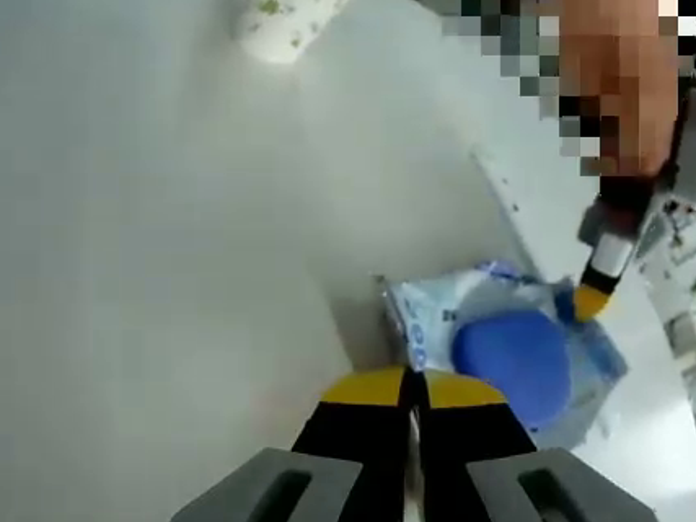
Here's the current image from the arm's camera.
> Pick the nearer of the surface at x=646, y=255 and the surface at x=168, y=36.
The surface at x=168, y=36.
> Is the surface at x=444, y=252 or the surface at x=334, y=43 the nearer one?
The surface at x=444, y=252.
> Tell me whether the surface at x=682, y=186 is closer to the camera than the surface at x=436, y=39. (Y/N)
Y.
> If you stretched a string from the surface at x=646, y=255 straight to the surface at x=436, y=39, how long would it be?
179.1 cm.
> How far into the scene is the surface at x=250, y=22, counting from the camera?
16.5 cm.
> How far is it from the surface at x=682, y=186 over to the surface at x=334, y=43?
27.9 cm.
